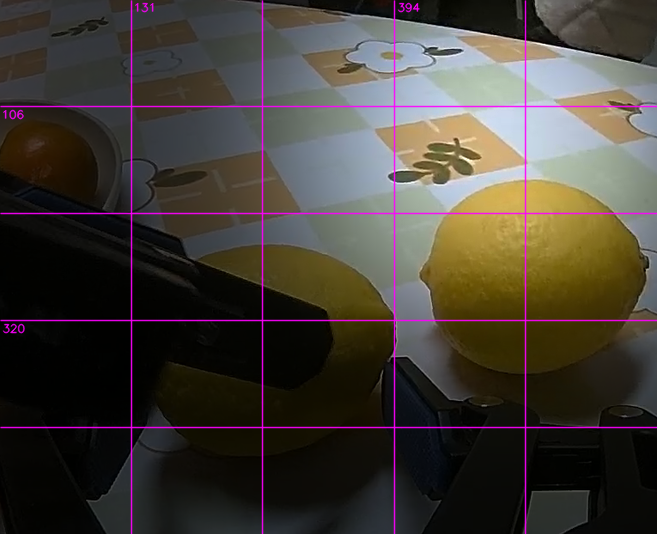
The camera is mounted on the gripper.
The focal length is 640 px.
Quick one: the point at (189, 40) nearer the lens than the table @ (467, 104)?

No

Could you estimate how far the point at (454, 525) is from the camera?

The image puts the point at (454, 525) at a depth of 68mm.

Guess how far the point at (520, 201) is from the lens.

The camera sees the point at (520, 201) at a depth of 174mm.

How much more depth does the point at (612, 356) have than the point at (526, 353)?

The point at (612, 356) sits deeper in the scene than the point at (526, 353), by 27mm.

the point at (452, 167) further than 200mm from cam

Yes

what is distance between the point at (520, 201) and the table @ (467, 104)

Measured point to point, the point at (520, 201) and the table @ (467, 104) are 176mm apart.

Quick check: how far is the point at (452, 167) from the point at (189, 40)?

As the crow flies, the point at (452, 167) to the point at (189, 40) is 236mm.

